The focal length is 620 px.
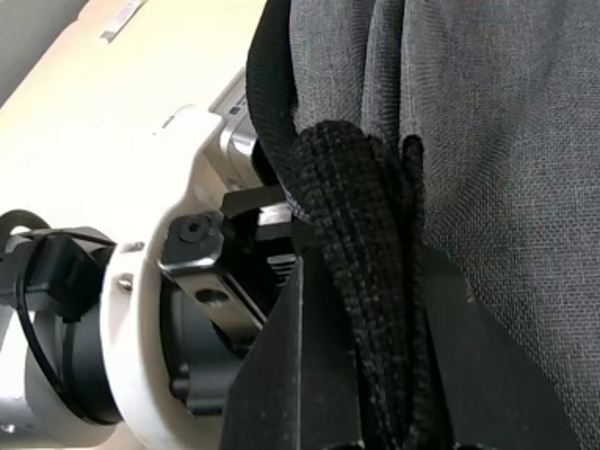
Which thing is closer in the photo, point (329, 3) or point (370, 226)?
point (370, 226)

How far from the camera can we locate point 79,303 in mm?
164

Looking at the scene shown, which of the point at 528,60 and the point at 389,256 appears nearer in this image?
the point at 389,256

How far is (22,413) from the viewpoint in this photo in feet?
0.550

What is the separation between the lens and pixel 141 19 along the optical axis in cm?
57.2

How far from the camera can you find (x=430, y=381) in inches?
2.53

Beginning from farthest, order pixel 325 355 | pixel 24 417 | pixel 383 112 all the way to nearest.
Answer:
pixel 24 417 > pixel 383 112 > pixel 325 355

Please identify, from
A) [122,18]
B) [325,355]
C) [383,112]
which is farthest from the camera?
[122,18]

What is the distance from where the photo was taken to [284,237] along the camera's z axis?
126 mm

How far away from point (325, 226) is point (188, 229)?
6.3 cm

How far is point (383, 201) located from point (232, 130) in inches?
3.78

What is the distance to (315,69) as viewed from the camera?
120mm

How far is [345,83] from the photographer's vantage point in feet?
0.384

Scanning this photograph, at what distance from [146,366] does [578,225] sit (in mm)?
97

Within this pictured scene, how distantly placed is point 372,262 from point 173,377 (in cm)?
9.4

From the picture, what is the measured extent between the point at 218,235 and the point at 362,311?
0.062 metres

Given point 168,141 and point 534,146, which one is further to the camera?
point 168,141

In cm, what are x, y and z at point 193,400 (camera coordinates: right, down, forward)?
(-2.5, 4.1, 14.7)

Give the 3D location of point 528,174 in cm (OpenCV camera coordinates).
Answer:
(4.3, -0.9, 11.5)

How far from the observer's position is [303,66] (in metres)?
0.122

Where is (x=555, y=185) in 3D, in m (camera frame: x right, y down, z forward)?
(0.047, -0.007, 0.112)

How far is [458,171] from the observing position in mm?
116

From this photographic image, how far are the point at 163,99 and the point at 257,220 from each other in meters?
0.334
